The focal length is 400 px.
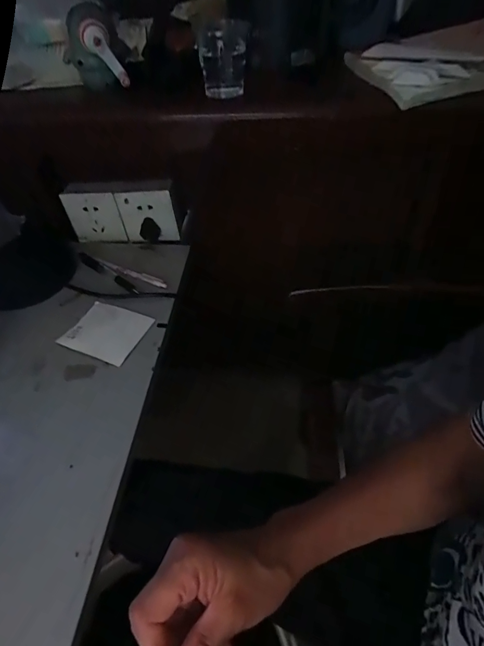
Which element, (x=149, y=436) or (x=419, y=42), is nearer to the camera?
(x=419, y=42)

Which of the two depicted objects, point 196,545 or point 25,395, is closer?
point 196,545

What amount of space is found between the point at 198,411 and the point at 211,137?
511mm

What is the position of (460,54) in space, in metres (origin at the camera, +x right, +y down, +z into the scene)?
(0.244, -0.299, 0.443)

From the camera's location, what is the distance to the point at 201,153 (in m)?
0.545

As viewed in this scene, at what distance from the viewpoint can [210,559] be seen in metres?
0.251

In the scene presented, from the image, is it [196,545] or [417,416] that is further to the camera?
[417,416]

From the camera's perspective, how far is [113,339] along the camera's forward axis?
19.73 inches

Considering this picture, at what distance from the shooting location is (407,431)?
0.510 metres

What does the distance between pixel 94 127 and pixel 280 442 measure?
0.626 m

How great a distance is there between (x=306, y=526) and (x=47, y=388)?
1.080 feet

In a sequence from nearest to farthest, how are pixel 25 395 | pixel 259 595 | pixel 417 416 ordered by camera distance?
1. pixel 259 595
2. pixel 25 395
3. pixel 417 416

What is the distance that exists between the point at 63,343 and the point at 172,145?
0.308 m

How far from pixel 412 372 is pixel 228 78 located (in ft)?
1.495

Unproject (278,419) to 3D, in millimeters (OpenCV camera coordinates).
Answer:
(71, 191, 788)

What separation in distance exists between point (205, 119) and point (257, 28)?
0.426 ft

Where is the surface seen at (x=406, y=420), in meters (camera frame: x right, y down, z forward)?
(0.213, 0.126, 0.515)

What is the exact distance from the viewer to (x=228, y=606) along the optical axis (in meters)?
0.247

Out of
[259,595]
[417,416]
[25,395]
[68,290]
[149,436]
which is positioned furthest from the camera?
[149,436]

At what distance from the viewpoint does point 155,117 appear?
530 millimetres

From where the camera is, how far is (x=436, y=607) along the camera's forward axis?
34.2cm

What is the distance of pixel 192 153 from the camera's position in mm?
554

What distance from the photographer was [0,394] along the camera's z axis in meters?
0.455
